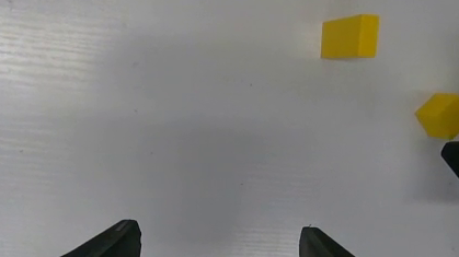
Rotating the image by a full turn, which half holds the yellow cube located at (350,37), right or left?
right
From the middle of the image, which direction, right or left, should a sideways sweep go so that it reaches the border having never met the yellow cube located at (350,37)?
left
